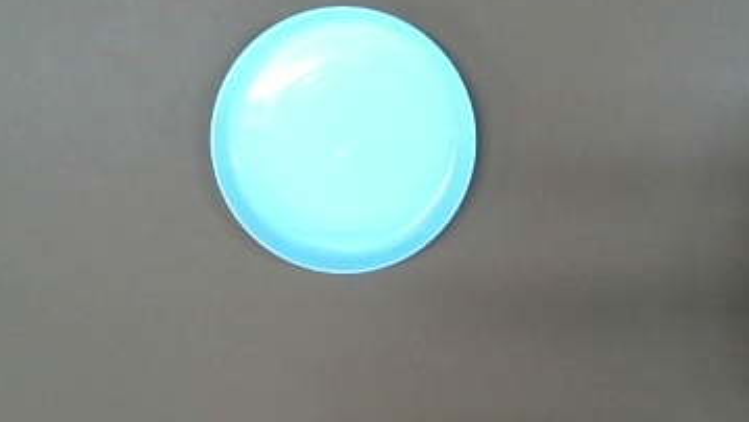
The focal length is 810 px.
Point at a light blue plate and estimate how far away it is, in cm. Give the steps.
Pixel: (345, 141)
Edges: (209, 141), (476, 141)
Apparent size = 476 - 209 = 267 px
Physical size ≈ 18.7 cm
Depth = focal length · physical size / apparent size = 810 · 18.7 / 267 = 56.7 cm
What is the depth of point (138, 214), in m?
0.588
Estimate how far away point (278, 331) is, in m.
0.600
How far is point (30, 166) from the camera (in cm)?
58.3
